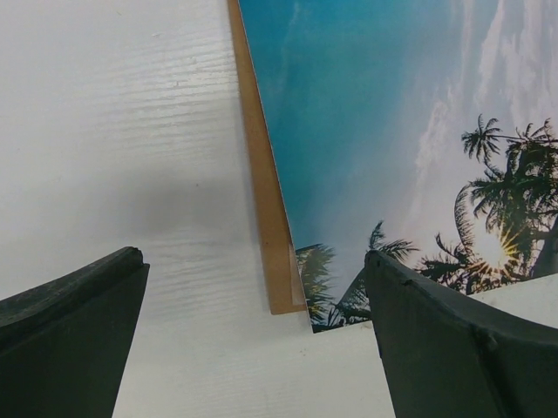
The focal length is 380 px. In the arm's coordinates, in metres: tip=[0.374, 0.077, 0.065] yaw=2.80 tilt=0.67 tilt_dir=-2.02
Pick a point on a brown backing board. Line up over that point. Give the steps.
Brown backing board: at (276, 247)
Spot straight below the gripper: (248, 223)
Offset right in the picture ≈ 0.015 m
Offset up in the picture ≈ -0.014 m
Picture right, in the arm's axes = (cos(yaw), sin(yaw)) = (cos(2.80), sin(2.80)) = (-0.942, 0.335)
Picture up, in the arm's axes = (-sin(yaw), cos(yaw)) = (-0.335, -0.942)
Move = offset right * picture right + offset up * picture up = 0.015 * (-0.942, 0.335) + (-0.014) * (-0.335, -0.942) = (-0.009, 0.018) m
Goal = tip + move = (0.374, 0.077) + (-0.009, 0.018) = (0.365, 0.095) m
Length of the move = sqrt((-0.009)^2 + 0.018^2) = 0.02012 m
Lined up to begin with (within 0.02 m)? 0.02012 >= 0.02, so no
